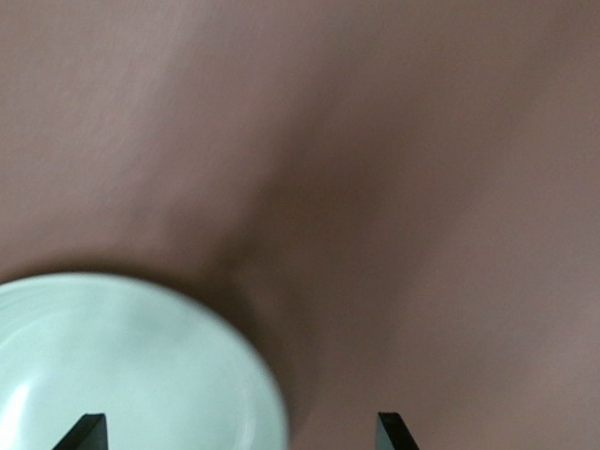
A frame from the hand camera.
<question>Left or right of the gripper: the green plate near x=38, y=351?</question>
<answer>left</answer>
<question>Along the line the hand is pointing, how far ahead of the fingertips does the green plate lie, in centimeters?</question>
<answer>6.7 cm</answer>
